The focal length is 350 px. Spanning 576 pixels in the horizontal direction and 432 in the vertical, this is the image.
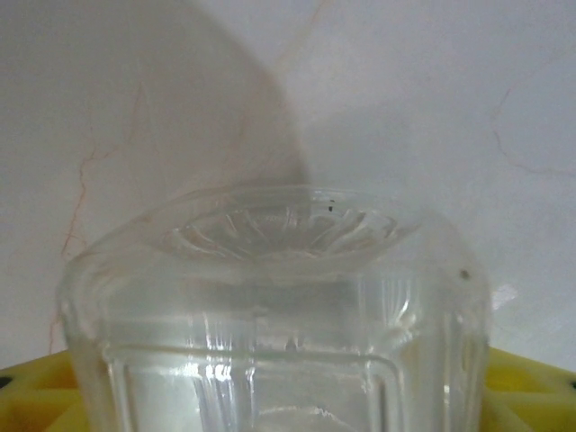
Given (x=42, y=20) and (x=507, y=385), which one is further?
(x=42, y=20)

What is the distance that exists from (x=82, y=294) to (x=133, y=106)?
2.53 inches

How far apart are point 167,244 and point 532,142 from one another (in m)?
0.103

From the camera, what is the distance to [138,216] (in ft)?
0.350

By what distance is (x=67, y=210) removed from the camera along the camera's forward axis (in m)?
0.110

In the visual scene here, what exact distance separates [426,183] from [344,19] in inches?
1.81

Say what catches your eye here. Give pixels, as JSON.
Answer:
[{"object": "clear bottle", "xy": [280, 297]}]

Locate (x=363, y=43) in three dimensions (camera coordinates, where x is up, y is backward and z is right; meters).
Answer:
(0.043, -0.088, 0.019)

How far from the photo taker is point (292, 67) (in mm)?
91

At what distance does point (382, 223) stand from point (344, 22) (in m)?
0.053

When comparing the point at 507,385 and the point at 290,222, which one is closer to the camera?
the point at 507,385

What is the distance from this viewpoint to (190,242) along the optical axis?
4.28 inches

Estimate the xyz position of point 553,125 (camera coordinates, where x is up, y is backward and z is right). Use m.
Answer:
(0.022, -0.084, 0.064)

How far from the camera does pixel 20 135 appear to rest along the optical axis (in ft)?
0.355

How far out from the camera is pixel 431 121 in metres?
0.088

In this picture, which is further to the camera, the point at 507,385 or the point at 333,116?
the point at 333,116

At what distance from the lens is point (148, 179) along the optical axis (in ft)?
0.340

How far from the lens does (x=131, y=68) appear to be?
9.9 centimetres
